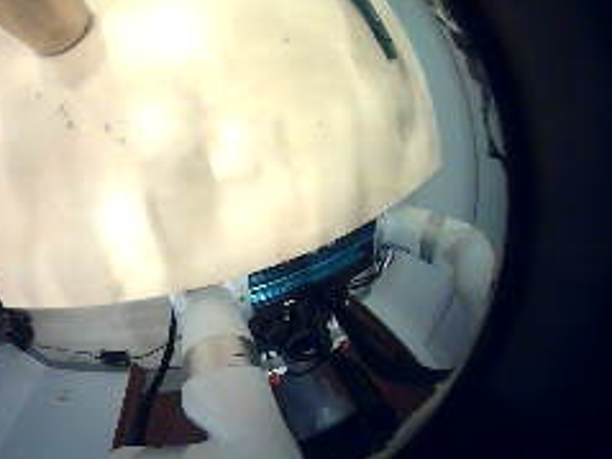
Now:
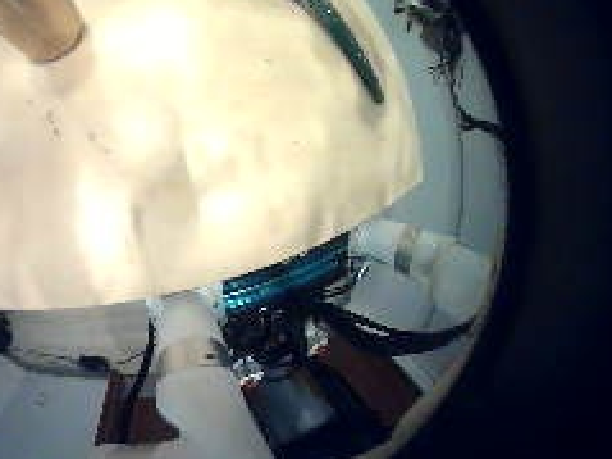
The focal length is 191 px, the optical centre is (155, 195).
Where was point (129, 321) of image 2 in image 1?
[149, 316]
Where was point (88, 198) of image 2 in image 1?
[105, 192]
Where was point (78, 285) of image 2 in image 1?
[98, 282]
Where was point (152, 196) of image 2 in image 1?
[171, 187]
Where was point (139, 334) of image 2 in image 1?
[159, 328]
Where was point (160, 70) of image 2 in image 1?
[172, 57]
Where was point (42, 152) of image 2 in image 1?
[56, 148]
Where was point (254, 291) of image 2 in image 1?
[280, 283]
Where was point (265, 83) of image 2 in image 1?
[281, 65]
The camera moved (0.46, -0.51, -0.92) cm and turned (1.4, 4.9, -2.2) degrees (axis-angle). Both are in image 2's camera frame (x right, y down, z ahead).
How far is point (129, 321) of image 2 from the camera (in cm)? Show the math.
Match in image 1: (149, 316)
Lens distortion: too large to triangulate
Depth by eye ≈ 107.4 cm
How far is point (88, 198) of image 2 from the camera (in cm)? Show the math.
Match in image 1: (105, 192)
Lens distortion: small
With the camera's turn undone = (105, 192) rotated by (-1.4, -4.9, 2.2) degrees = (87, 194)
Disparity in y = 194 − 198 = -4 px, too small to triangulate
Depth by eye ≈ 25.4 cm
